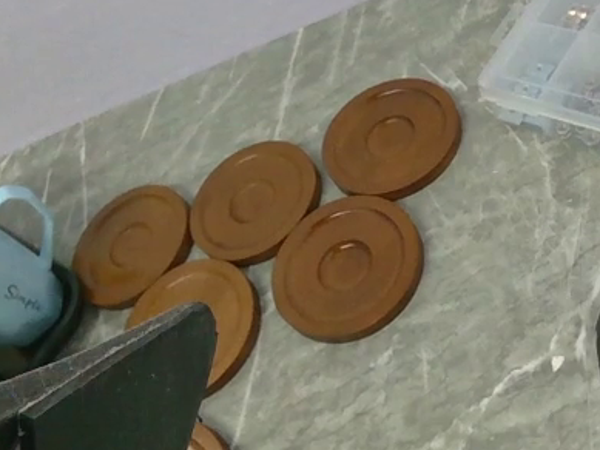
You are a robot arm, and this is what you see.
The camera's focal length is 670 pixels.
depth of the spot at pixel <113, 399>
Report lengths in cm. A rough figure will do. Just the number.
11

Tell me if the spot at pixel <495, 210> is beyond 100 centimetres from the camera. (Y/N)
N.

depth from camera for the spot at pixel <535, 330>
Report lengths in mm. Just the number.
381

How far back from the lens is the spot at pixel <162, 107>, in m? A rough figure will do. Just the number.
0.67

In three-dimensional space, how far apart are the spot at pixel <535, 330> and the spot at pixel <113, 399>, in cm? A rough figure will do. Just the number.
32

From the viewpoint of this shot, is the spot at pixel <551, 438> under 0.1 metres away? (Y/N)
N.

